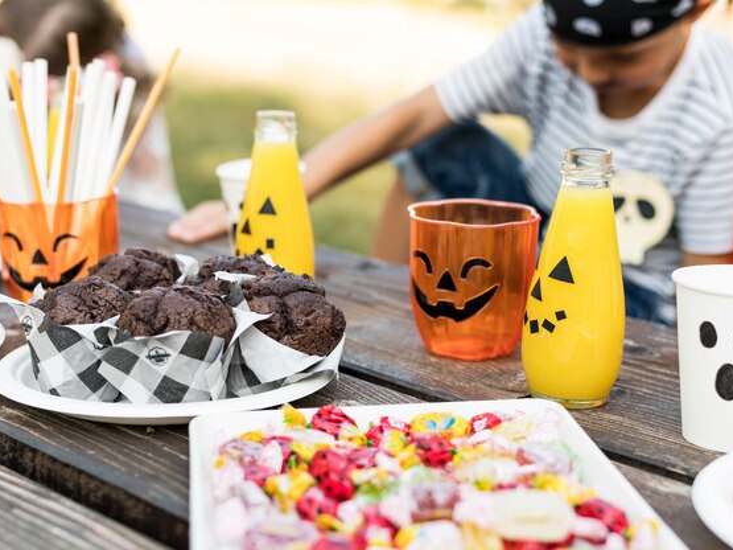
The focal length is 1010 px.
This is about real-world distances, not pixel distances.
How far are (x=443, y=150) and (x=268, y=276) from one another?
1.26m

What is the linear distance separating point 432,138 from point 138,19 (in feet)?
20.8

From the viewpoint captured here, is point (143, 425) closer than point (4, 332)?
Yes

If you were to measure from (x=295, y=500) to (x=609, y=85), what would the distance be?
1.35 metres

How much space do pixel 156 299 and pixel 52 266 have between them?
15.1 inches

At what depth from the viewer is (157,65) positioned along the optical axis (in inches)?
270

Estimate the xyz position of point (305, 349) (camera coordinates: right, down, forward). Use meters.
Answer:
(-0.06, 0.07, 0.99)

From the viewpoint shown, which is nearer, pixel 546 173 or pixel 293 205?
pixel 293 205

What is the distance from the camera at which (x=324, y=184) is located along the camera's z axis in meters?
1.91

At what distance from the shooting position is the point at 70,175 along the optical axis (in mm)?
1285

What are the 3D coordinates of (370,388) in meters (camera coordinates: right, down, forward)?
(0.00, 0.12, 1.07)

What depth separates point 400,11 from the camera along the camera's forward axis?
8046mm

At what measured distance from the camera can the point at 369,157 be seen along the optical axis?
6.67 feet

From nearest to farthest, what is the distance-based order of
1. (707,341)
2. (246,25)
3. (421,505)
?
(421,505) → (707,341) → (246,25)

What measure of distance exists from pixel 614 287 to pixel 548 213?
47.1 inches

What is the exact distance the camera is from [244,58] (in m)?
7.36

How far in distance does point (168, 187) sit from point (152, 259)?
2216mm

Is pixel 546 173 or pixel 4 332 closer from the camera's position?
pixel 4 332

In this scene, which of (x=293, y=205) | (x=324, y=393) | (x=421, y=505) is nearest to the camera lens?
(x=421, y=505)

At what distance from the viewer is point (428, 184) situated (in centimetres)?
226

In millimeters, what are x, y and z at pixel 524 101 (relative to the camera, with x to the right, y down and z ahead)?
(350, -383, 2238)

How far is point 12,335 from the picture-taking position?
1209 mm

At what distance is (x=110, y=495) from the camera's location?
0.82 m
